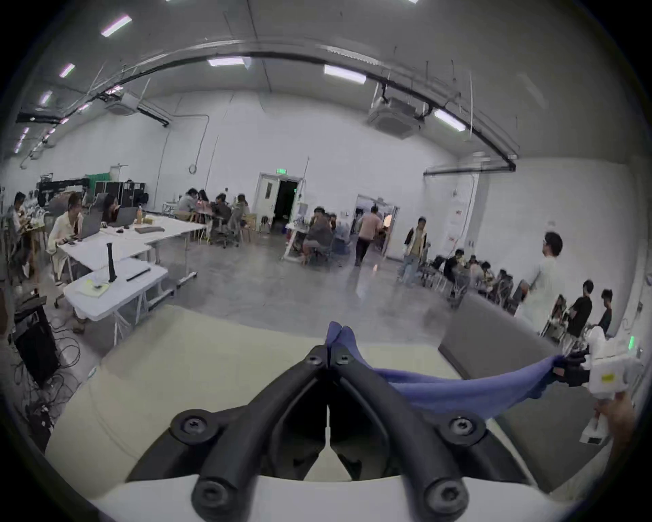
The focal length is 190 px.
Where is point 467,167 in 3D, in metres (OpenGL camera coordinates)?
(4.200, 2.829, -4.327)

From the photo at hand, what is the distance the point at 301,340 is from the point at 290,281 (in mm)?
2189

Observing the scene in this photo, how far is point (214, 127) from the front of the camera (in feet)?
16.94

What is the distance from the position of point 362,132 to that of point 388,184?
2135 mm

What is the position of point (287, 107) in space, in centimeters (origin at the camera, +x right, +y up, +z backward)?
(-138.8, 545.2, -532.0)

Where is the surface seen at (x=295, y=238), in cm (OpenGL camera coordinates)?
(-67.5, 52.4, -422.1)

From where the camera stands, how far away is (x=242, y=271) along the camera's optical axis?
308.5 centimetres

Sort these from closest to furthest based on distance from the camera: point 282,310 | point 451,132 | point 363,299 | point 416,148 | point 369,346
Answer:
point 369,346, point 282,310, point 363,299, point 451,132, point 416,148

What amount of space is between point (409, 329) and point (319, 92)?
719.9 cm

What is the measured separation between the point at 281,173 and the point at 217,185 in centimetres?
234.0

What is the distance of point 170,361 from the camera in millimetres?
605

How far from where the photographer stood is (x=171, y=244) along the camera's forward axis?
3414mm

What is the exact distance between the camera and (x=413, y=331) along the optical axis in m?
2.48

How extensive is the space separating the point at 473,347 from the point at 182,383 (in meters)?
1.52

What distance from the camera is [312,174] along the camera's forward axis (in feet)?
20.26

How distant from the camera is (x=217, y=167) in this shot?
18.541 ft

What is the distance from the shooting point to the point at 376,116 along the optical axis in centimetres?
288.6

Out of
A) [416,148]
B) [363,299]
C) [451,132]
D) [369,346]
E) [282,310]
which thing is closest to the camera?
[369,346]

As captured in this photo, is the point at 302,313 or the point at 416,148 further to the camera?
the point at 416,148

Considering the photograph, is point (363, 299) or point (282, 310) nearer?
point (282, 310)

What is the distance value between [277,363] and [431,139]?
8.57 metres

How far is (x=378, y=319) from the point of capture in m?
2.63
